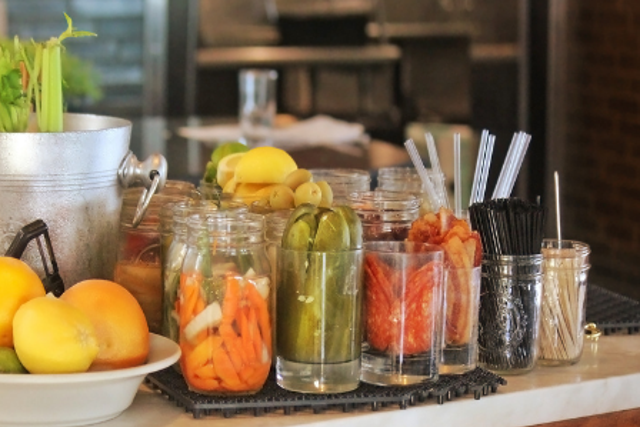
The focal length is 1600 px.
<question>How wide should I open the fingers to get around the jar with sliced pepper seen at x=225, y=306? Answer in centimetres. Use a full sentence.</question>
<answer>A grasp on the jar with sliced pepper seen at x=225, y=306 requires a jaw opening of about 9 centimeters.</answer>
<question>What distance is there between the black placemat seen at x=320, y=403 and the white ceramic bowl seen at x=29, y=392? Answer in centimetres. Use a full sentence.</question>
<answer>A string stretched from the black placemat seen at x=320, y=403 to the white ceramic bowl seen at x=29, y=392 would measure 28 centimeters.</answer>
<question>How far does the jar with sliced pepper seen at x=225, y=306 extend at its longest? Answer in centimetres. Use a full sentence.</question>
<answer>From one end to the other, the jar with sliced pepper seen at x=225, y=306 is roughly 17 centimeters.</answer>
